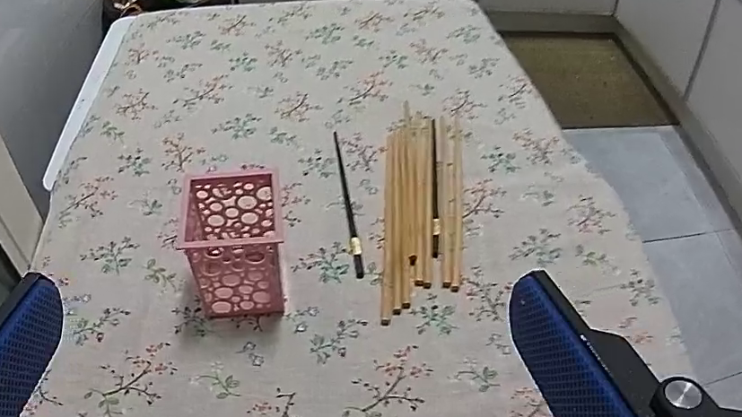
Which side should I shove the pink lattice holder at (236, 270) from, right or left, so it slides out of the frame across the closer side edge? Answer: right
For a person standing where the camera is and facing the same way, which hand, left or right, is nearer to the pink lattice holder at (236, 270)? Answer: left
